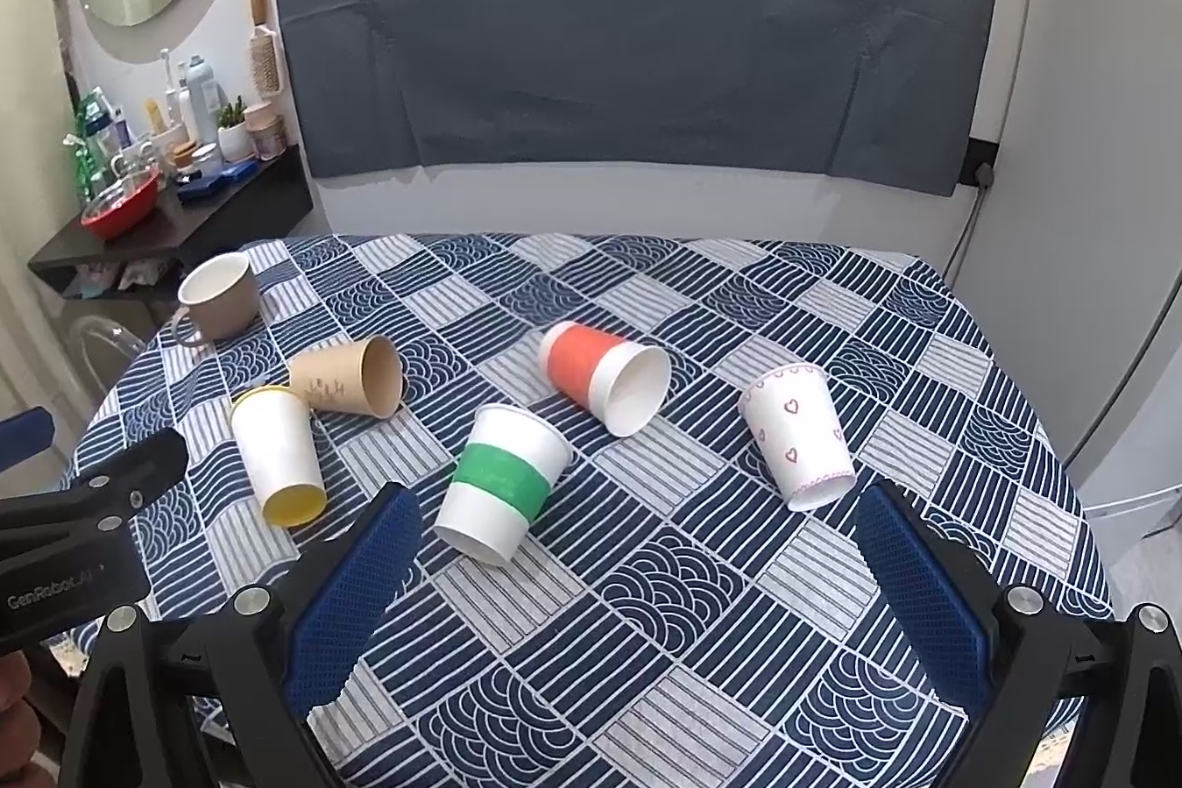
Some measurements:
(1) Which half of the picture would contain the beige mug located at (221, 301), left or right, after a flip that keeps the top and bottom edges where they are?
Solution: right
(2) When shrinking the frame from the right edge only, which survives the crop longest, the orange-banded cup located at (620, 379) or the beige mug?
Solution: the beige mug
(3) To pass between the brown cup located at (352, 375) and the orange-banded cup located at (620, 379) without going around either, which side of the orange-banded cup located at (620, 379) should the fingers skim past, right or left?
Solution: left
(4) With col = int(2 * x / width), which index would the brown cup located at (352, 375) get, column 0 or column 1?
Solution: column 0
